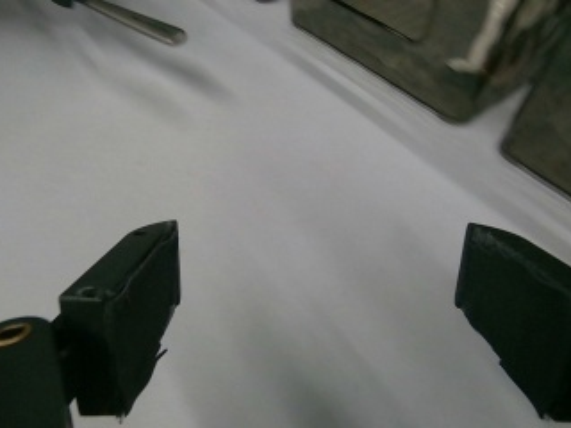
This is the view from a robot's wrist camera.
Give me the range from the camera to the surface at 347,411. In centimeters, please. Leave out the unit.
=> 12.8
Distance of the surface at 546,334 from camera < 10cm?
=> yep
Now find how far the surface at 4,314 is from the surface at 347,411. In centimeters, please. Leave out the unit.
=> 13.8
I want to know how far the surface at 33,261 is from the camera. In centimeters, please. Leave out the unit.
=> 16.8
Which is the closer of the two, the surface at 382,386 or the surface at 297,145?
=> surface at 382,386
